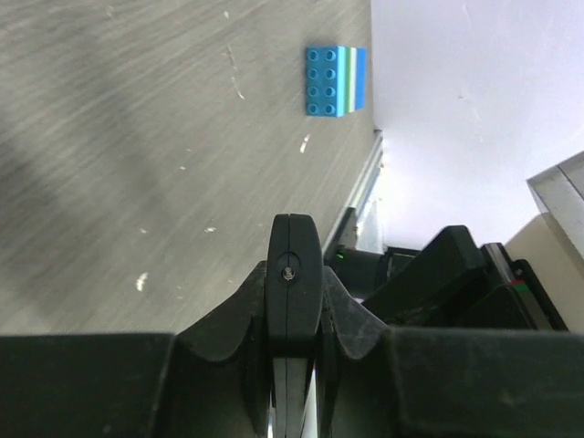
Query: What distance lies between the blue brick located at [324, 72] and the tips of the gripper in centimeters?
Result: 27.2 centimeters away.
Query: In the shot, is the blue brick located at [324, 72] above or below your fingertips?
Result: In the shot, the blue brick located at [324, 72] is above the fingertips.
